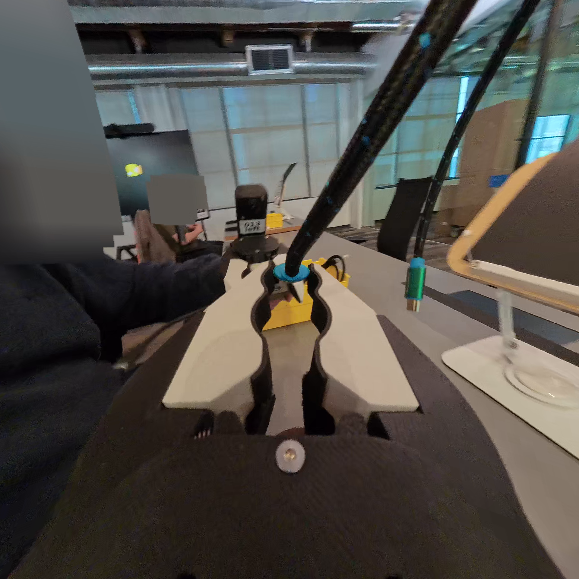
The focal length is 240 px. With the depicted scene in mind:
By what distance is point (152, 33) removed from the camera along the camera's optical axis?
3.450m

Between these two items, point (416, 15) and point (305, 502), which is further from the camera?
point (416, 15)

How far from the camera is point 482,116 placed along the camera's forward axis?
3.046m

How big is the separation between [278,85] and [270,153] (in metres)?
1.151

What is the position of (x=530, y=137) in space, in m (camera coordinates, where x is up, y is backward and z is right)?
(0.870, -1.387, 1.378)

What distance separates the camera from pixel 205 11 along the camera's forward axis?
8.106ft

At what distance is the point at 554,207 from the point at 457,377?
280 millimetres

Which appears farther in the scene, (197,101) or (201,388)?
(197,101)

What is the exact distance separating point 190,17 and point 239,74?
4.572ft

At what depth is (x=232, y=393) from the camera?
6.6 cm

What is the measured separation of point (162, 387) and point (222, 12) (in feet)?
12.645

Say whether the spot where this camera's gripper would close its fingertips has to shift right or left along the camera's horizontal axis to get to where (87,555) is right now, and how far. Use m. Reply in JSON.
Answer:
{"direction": "left", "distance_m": 0.032}

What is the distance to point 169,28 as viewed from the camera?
3139mm

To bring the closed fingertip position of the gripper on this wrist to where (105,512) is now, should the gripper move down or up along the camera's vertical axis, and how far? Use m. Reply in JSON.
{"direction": "down", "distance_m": 0.053}

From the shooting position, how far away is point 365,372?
7.2 centimetres

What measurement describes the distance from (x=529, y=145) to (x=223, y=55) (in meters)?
4.184

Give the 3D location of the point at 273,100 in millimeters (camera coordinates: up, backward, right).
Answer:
(3599, -4628, -307)

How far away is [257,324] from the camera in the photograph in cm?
10.3

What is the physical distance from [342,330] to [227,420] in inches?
1.85

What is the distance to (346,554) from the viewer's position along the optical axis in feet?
0.125

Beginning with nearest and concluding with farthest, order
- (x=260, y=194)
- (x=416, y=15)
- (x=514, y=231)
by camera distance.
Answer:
(x=260, y=194), (x=514, y=231), (x=416, y=15)

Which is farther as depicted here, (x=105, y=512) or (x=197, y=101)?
(x=197, y=101)

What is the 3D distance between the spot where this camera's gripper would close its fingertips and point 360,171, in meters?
0.091

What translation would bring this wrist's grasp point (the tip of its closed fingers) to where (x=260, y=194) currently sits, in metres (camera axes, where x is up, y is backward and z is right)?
(0.114, -0.176, -0.039)

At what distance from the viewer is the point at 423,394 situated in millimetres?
66

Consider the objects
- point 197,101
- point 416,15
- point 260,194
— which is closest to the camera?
point 260,194

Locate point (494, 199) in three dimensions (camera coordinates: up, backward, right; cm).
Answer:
(15.5, -42.0, 35.5)
